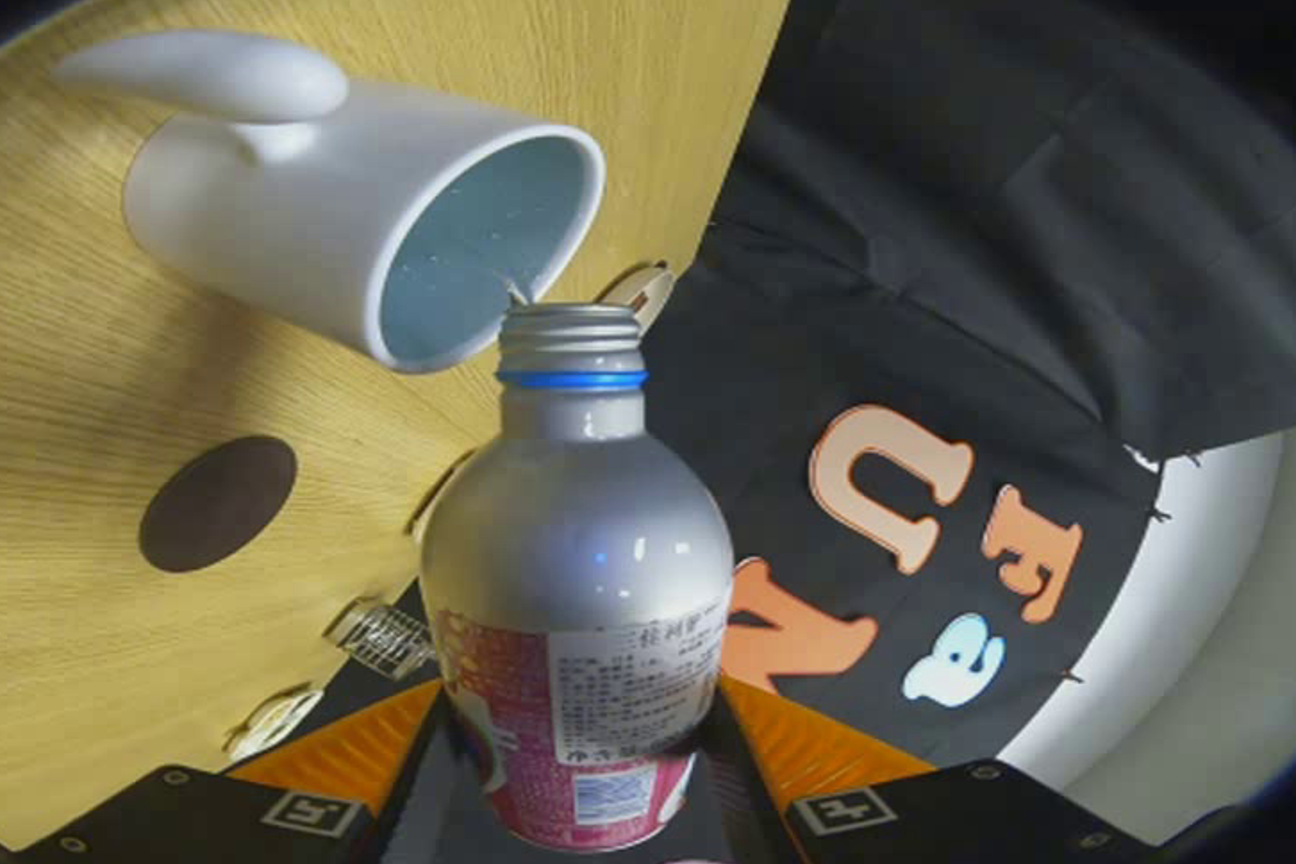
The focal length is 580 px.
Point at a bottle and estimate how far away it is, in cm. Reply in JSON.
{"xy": [577, 545], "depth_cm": 9.7}
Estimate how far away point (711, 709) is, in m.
0.13
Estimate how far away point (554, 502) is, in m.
0.10
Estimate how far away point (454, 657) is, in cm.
11.2
